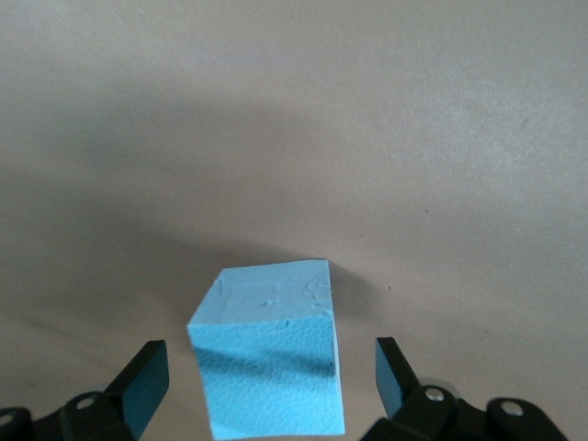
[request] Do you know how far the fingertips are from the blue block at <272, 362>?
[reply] 2.2 centimetres
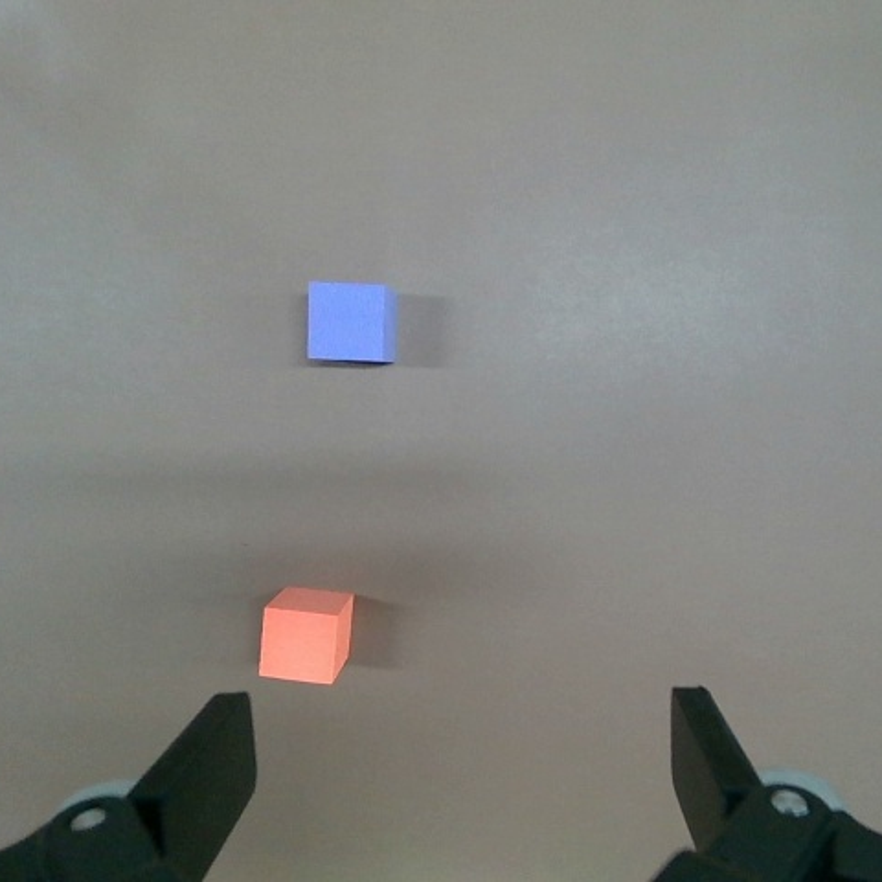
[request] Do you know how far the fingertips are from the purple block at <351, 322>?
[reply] 43.1 centimetres
